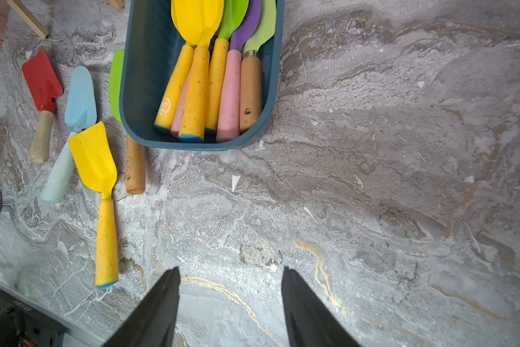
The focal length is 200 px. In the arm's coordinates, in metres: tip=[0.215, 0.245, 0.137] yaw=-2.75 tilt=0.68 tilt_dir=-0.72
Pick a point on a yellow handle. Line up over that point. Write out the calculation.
Yellow handle: pixel (106, 251)
Where the gripper would land: (273, 233)
Error right in the picture ≈ -0.206 m
Error up in the picture ≈ -0.030 m
Picture right, in the arm's axes = (cos(yaw), sin(yaw)) = (cos(-2.75), sin(-2.75)) = (-0.924, -0.382)
Picture up, in the arm's axes = (-sin(yaw), cos(yaw)) = (0.382, -0.924)
Move = error right * picture right + error up * picture up = -0.206 * (-0.924, -0.382) + (-0.030) * (0.382, -0.924) = (0.179, 0.106) m
New position = tip + move = (0.215, 0.245) + (0.179, 0.106) = (0.394, 0.351) m
Distance to move = sqrt(0.179^2 + 0.106^2) = 0.208 m
Lined up to begin with (within 0.02 m)? 0.208 >= 0.02, so no
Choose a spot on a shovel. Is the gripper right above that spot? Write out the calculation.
Shovel: pixel (88, 143)
Where the gripper would land: (273, 233)
Error right in the picture ≈ -0.255 m
Error up in the picture ≈ 0.104 m
Picture right, in the arm's axes = (cos(yaw), sin(yaw)) = (cos(-2.75), sin(-2.75)) = (-0.924, -0.382)
Picture up, in the arm's axes = (-sin(yaw), cos(yaw)) = (0.382, -0.924)
Move = error right * picture right + error up * picture up = -0.255 * (-0.924, -0.382) + 0.104 * (0.382, -0.924) = (0.275, 0.001) m
New position = tip + move = (0.215, 0.245) + (0.275, 0.001) = (0.490, 0.246) m
Distance to move = sqrt(0.275^2 + 0.001^2) = 0.275 m
Lined up (within 0.02 m)? 0.275 >= 0.02, so no
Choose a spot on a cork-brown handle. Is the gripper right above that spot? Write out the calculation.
Cork-brown handle: pixel (250, 82)
Where the gripper would land: (273, 233)
Error right in the picture ≈ -0.015 m
Error up in the picture ≈ 0.142 m
Picture right, in the arm's axes = (cos(yaw), sin(yaw)) = (cos(-2.75), sin(-2.75)) = (-0.924, -0.382)
Picture up, in the arm's axes = (-sin(yaw), cos(yaw)) = (0.382, -0.924)
Move = error right * picture right + error up * picture up = -0.015 * (-0.924, -0.382) + 0.142 * (0.382, -0.924) = (0.068, -0.125) m
New position = tip + move = (0.215, 0.245) + (0.068, -0.125) = (0.283, 0.120) m
Distance to move = sqrt(0.068^2 + (-0.125)^2) = 0.142 m
Lined up (within 0.02 m)? 0.142 >= 0.02, so no
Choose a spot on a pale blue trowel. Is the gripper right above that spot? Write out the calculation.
Pale blue trowel: pixel (80, 111)
Where the gripper would land: (273, 233)
Error right in the picture ≈ -0.294 m
Error up in the picture ≈ 0.157 m
Picture right, in the arm's axes = (cos(yaw), sin(yaw)) = (cos(-2.75), sin(-2.75)) = (-0.924, -0.382)
Picture up, in the arm's axes = (-sin(yaw), cos(yaw)) = (0.382, -0.924)
Move = error right * picture right + error up * picture up = -0.294 * (-0.924, -0.382) + 0.157 * (0.382, -0.924) = (0.332, -0.033) m
New position = tip + move = (0.215, 0.245) + (0.332, -0.033) = (0.547, 0.212) m
Distance to move = sqrt(0.332^2 + (-0.033)^2) = 0.334 m
Lined up (within 0.02 m)? 0.334 >= 0.02, so no
